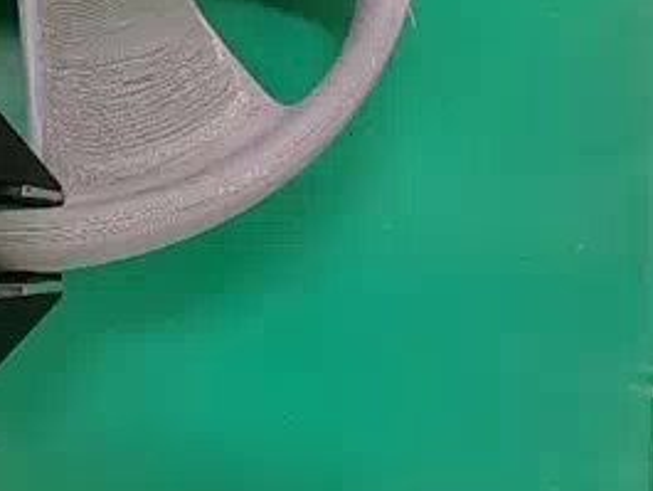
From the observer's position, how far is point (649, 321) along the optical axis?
41.2 cm

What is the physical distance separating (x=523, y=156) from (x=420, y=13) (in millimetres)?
116

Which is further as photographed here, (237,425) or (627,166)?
(627,166)

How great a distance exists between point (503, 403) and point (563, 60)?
0.790ft

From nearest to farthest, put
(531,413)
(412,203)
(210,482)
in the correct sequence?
1. (210,482)
2. (412,203)
3. (531,413)

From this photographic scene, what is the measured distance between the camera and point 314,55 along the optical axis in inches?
12.09

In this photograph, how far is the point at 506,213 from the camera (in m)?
0.355

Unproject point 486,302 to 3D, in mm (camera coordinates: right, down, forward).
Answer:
(98, 35, 342)

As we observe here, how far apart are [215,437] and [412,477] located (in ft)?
0.390

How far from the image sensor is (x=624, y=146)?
1.360 ft

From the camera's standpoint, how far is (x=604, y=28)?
414 millimetres

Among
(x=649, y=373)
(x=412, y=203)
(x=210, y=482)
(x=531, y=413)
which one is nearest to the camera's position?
(x=210, y=482)

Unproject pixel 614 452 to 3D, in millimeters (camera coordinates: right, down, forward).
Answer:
(197, 143, 385)

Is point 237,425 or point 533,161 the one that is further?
point 533,161

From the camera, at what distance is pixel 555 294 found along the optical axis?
37.0 centimetres

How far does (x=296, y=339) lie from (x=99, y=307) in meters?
0.104

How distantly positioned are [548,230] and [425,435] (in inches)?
6.31

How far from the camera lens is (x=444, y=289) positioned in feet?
1.077

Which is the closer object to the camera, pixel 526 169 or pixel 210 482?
pixel 210 482

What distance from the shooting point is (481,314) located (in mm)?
339

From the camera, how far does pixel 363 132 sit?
1.025 feet

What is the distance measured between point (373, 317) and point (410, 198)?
0.242ft

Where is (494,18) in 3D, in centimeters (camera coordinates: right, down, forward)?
(11.1, -15.1, 36.3)
